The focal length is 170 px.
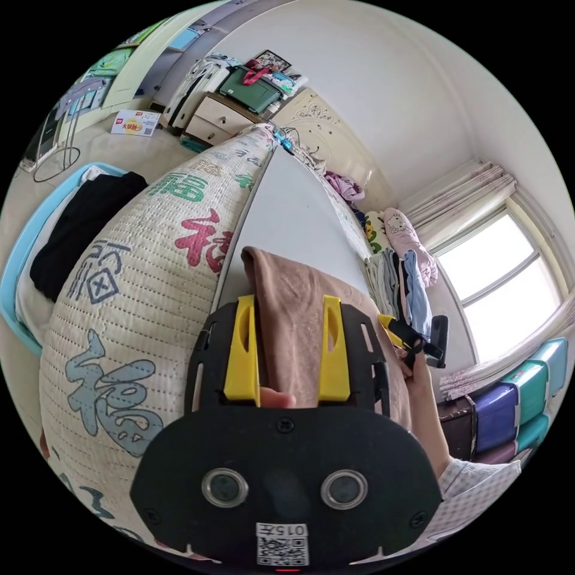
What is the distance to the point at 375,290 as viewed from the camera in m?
0.64

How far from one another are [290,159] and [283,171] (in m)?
0.39

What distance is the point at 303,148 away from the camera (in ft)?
3.75

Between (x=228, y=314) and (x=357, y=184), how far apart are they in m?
2.21

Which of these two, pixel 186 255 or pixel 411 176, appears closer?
pixel 186 255

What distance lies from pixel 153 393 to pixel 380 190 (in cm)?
253.9

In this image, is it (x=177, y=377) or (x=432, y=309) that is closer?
(x=177, y=377)

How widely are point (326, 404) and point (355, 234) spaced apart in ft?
3.55

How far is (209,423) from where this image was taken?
43 mm

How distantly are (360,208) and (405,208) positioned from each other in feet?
2.31

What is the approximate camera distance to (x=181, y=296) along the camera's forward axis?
0.448ft

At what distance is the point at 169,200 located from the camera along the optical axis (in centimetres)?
16.6

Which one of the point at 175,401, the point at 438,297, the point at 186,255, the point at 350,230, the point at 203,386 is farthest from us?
the point at 438,297

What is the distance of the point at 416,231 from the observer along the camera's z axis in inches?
62.32

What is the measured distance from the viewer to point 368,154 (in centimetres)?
139.9

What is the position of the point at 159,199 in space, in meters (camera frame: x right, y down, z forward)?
(-0.170, -0.122, 0.158)

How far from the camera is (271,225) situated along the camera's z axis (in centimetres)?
27.7

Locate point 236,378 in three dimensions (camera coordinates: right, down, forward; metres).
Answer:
(-0.024, 0.037, 0.065)

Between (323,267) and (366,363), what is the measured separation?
28.8 cm

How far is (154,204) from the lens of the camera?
0.15 metres

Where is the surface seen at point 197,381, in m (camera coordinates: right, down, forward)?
(-0.042, 0.040, 0.063)

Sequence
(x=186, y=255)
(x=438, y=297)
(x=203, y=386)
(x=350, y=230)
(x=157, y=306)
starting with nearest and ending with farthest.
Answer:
1. (x=203, y=386)
2. (x=157, y=306)
3. (x=186, y=255)
4. (x=350, y=230)
5. (x=438, y=297)
